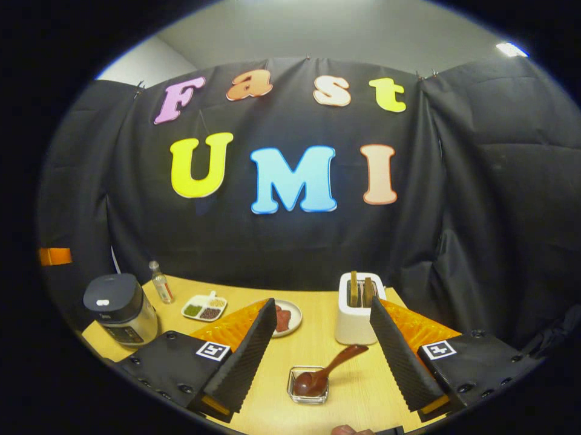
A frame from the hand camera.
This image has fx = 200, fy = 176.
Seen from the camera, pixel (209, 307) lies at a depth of 60.1 cm.
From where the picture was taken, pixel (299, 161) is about 79.4 cm away.
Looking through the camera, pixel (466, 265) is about 57.8 cm away.
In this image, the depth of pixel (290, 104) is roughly 76.4 cm.
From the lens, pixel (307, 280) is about 84.8 cm away.
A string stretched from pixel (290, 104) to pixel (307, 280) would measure 92.1 cm.
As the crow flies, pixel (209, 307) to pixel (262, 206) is 50.3 cm.
